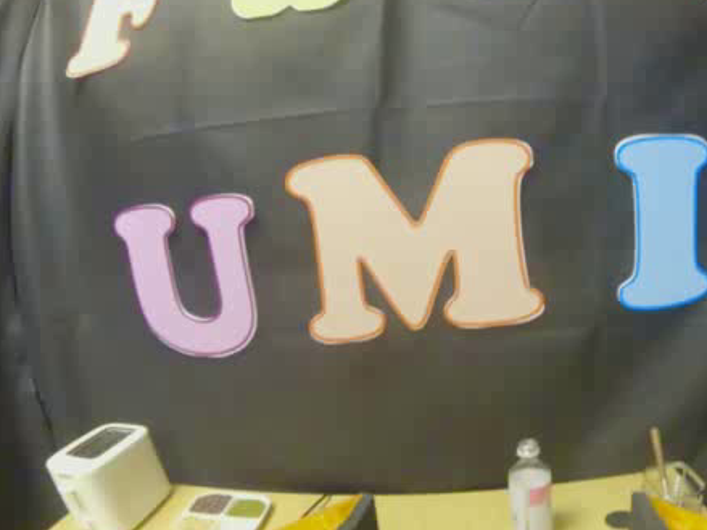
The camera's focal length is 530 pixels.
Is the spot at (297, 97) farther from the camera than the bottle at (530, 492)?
Yes.
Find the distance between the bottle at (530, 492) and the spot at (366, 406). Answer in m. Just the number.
0.318
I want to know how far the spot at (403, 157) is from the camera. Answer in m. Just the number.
0.757
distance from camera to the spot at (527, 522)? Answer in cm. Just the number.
61.7
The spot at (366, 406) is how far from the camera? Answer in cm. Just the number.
83.1
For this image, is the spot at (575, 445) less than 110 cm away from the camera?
Yes.
